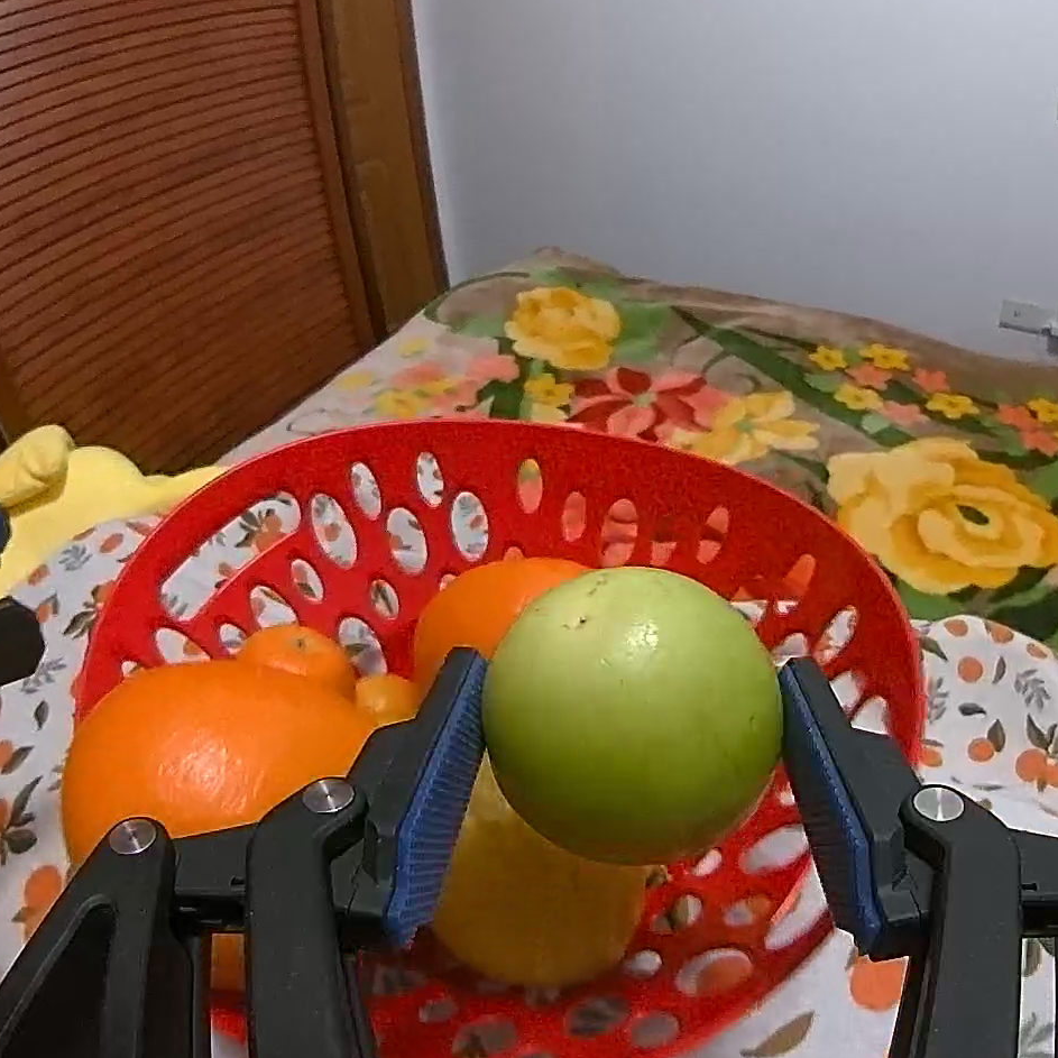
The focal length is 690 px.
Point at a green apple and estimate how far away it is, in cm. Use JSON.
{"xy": [634, 697], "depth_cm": 9.7}
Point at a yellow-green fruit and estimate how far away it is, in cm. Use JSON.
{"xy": [540, 914], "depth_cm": 13.8}
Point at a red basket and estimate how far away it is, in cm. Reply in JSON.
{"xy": [428, 499], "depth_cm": 28.0}
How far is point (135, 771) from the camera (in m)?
0.10
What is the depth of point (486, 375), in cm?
105.3
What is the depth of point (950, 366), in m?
1.07
